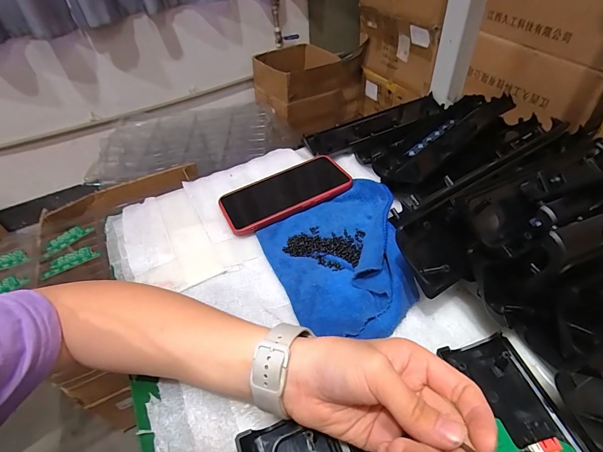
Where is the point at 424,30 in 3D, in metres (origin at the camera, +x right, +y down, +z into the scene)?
(0.473, -0.753, 1.316)

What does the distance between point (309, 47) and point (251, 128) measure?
532 millimetres

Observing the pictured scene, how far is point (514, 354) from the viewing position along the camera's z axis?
0.285 meters

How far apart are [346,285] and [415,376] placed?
0.131 m

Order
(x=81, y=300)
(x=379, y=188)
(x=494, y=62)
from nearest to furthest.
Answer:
(x=81, y=300) < (x=379, y=188) < (x=494, y=62)

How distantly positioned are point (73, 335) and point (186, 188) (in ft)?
0.798

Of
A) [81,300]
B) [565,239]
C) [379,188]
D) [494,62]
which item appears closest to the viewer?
[565,239]

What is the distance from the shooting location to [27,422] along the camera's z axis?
1.031 meters

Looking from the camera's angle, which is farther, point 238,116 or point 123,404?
point 238,116

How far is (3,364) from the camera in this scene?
0.768ft

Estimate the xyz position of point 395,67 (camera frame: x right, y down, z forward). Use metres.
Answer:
(0.422, -0.714, 1.543)

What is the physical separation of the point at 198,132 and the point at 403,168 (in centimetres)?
124.2

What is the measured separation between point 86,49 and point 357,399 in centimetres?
155.5

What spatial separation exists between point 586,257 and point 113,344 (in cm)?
36.8

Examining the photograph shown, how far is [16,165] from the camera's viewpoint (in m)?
1.383

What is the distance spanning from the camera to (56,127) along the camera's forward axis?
4.568ft

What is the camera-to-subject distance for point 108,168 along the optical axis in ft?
4.170

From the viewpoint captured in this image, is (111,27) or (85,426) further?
(111,27)

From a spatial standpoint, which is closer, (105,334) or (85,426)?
(105,334)

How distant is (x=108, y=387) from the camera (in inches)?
31.95

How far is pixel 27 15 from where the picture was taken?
1.125 metres

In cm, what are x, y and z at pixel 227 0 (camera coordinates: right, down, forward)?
(-27.5, -83.8, 127.4)

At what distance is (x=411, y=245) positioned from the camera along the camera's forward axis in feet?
0.977
